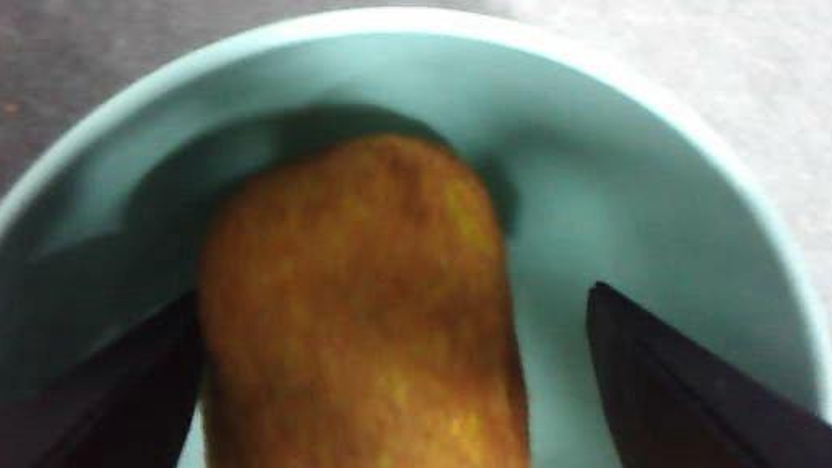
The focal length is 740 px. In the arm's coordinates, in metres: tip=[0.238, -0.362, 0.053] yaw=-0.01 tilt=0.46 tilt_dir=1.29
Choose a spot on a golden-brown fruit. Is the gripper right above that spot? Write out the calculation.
Golden-brown fruit: at (364, 390)
Going straight down, the gripper lands at: (406, 308)
Error right in the image ≈ -0.009 m
Error up in the image ≈ -0.007 m
Image right, in the arm's axes = (cos(yaw), sin(yaw)) = (cos(-0.01), sin(-0.01)) = (1.000, -0.010)
Image up, in the arm's axes = (-sin(yaw), cos(yaw)) = (0.010, 1.000)
Move = error right × image right + error up × image up = -0.009 × (1.000, -0.010) + (-0.007) × (0.010, 1.000) = (-0.009, -0.007) m
New position = tip + move = (0.238, -0.362) + (-0.009, -0.007) = (0.229, -0.369) m
Distance to move = √((-0.009)² + (-0.007)²) = 0.011 m
Lined up (within 0.02 m)? 0.011 < 0.02, so yes
